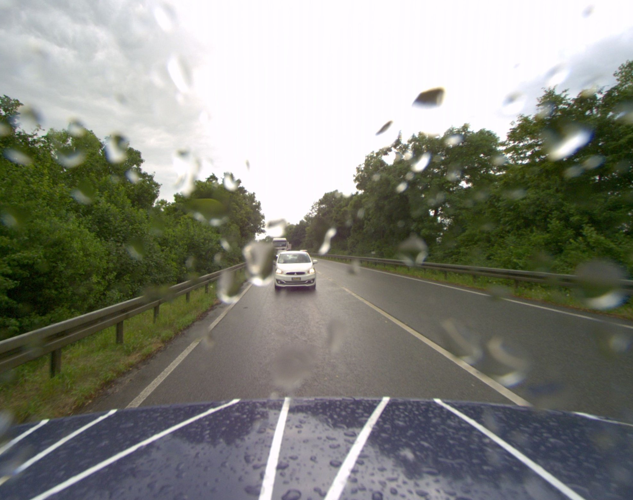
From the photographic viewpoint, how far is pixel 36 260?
15.0 ft

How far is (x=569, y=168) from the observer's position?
12.3 m

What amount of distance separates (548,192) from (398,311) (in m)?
9.27

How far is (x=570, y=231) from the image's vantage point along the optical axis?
11.5m

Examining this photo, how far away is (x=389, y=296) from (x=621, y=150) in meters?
10.1

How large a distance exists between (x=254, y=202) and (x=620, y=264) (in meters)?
47.1

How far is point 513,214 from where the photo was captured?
14885 millimetres

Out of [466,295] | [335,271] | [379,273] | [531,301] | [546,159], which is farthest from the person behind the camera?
[335,271]

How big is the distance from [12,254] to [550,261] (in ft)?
50.6

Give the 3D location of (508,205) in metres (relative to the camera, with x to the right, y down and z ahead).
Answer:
(9.06, -2.11, 15.04)

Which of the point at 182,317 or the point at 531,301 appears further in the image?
the point at 531,301

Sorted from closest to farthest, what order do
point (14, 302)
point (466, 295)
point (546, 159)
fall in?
point (14, 302)
point (466, 295)
point (546, 159)

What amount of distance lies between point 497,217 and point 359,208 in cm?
1808

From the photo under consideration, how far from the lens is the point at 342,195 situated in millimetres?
55701

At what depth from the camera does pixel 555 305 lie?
8.11 m

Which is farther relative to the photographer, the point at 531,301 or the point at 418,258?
the point at 418,258

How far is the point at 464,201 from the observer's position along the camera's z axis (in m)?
19.4

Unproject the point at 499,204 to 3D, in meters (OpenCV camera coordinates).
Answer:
(9.37, -2.37, 16.25)

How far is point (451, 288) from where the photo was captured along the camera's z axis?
11.7 m

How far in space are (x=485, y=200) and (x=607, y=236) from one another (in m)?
6.81

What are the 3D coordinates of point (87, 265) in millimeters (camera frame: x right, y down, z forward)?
(-5028, 339, 5847)

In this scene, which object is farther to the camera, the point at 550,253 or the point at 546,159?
the point at 546,159

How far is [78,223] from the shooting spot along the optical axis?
7.93 m
